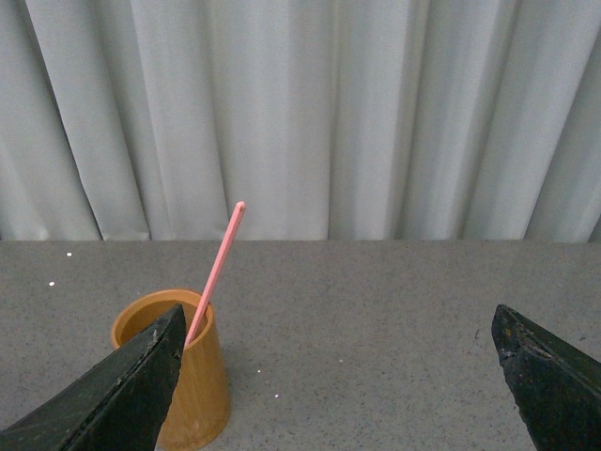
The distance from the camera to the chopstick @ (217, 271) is 0.310 meters.
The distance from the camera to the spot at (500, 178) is 0.637 meters.
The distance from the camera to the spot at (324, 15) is 0.486 meters.
